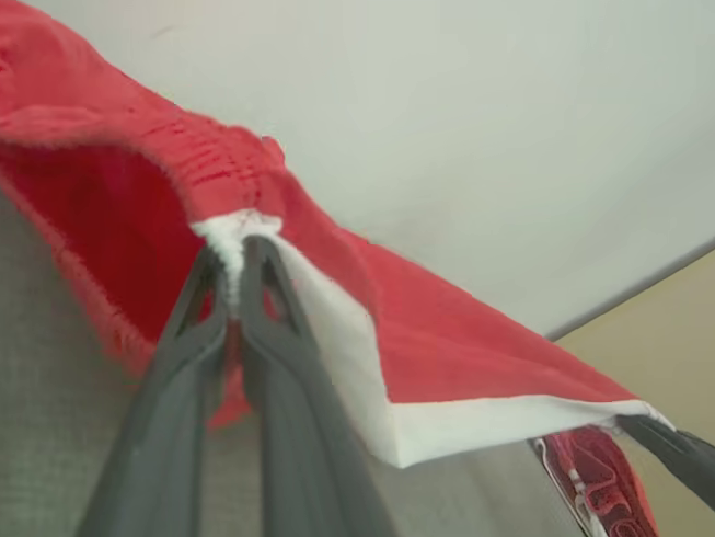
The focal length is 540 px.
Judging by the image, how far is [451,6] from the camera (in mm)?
532

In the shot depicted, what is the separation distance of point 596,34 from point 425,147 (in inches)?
8.46

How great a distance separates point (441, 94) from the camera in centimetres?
61.7

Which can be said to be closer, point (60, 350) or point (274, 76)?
point (60, 350)

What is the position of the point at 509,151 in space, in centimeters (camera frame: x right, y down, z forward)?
(19.3, -15.3, 74.6)

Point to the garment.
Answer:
(73, 141)

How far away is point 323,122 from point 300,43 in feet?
0.334

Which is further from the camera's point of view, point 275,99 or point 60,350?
point 275,99

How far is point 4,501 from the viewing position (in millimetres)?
107

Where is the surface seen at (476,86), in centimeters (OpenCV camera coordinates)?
(13.1, -20.5, 63.0)

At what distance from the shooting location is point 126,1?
0.383 metres

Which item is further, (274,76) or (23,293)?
(274,76)

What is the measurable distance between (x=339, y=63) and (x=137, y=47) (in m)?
0.200

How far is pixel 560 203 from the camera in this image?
0.895 metres

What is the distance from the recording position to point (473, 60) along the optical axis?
0.600 metres

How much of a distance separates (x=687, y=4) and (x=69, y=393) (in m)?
0.753

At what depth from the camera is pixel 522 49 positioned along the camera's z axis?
618 millimetres

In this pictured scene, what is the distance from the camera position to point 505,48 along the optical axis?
604 millimetres
